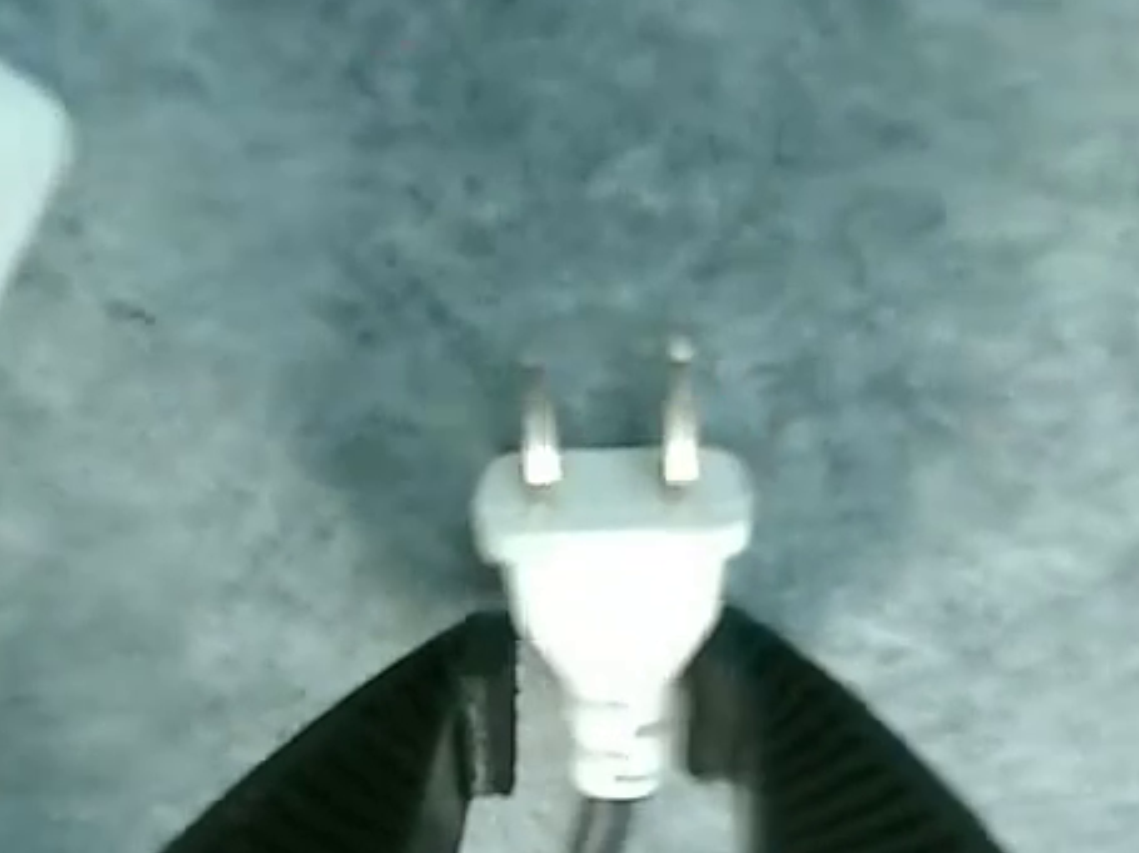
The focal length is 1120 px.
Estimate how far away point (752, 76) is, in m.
0.09
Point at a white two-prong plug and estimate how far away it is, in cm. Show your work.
Position in the image: (612, 541)
Edge pixels: (514, 616), (750, 519)
Size in pixels = √((750 - 514)² + (616 - 519)²) = 255 px
Physical size ≈ 2.4 cm
Depth = focal length · physical size / size in pixels = 1120 · 2.4 / 255 = 10.5 cm
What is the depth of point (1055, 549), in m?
0.11
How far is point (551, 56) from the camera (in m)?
0.09
